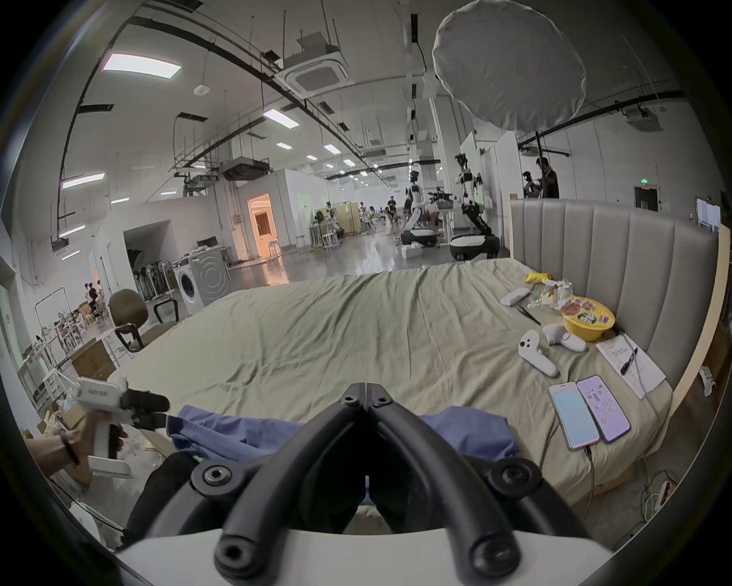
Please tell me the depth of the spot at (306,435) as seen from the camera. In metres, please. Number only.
0.065
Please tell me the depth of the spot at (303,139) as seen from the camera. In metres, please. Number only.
6.289
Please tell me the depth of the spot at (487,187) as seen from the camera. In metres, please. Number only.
3.330
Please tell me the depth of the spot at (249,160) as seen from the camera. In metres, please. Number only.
5.461
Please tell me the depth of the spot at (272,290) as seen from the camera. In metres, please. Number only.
1.271
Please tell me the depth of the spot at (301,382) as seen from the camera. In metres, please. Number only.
0.472
